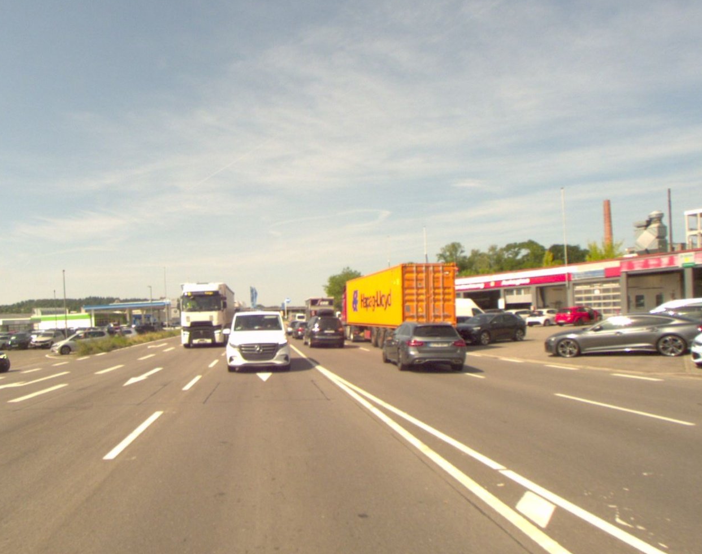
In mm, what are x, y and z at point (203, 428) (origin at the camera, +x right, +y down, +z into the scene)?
(-2324, 2351, 7556)

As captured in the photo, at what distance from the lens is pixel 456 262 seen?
23158 millimetres

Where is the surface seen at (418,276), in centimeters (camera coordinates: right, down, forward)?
(258, 6, 2280)

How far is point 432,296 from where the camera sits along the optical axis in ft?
75.0

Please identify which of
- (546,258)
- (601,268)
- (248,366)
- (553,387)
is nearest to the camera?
(553,387)

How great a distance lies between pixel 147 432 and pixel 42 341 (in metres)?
46.9

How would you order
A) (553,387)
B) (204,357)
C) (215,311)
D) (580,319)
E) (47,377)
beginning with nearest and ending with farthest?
(553,387) < (47,377) < (204,357) < (215,311) < (580,319)

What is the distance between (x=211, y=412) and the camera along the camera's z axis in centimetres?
902

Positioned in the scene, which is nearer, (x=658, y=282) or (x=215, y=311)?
(x=215, y=311)

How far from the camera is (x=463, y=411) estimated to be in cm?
957

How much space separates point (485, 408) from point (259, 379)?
255 inches

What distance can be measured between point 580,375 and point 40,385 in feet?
50.9

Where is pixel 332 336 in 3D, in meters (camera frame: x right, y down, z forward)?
(-1.17, 3.03, 26.16)

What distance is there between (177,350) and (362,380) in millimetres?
17766

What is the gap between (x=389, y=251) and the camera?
73212mm

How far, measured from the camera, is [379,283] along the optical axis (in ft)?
89.8

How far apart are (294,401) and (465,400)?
11.3ft

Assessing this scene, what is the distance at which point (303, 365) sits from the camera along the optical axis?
18083 mm

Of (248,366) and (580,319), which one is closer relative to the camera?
(248,366)

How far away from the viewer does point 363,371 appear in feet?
53.5

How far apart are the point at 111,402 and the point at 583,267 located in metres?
53.5

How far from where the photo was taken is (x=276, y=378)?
562 inches

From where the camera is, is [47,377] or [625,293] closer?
[47,377]
